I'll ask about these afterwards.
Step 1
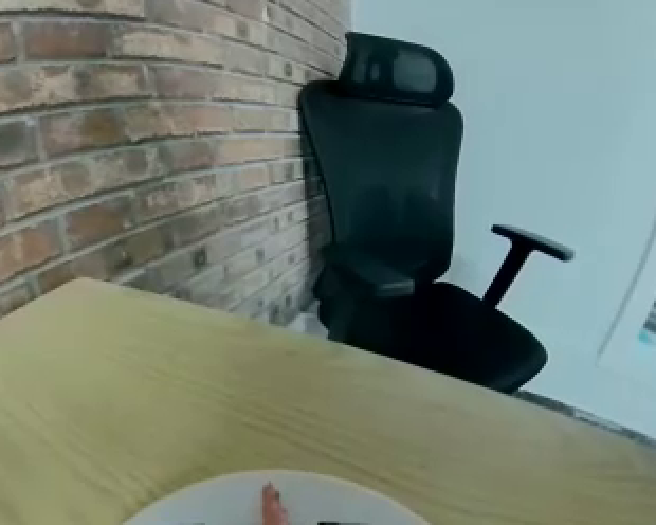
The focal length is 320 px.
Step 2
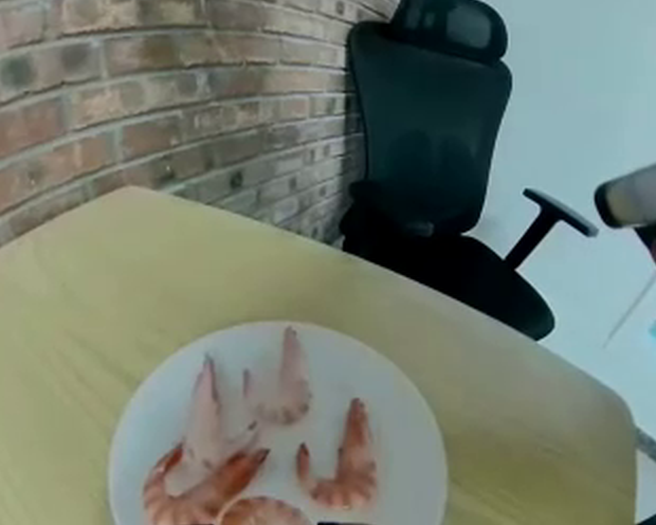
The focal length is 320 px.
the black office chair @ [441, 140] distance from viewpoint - 95.5cm
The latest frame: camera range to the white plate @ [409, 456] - 12.9cm
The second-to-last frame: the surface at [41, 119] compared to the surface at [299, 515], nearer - The surface at [299, 515]
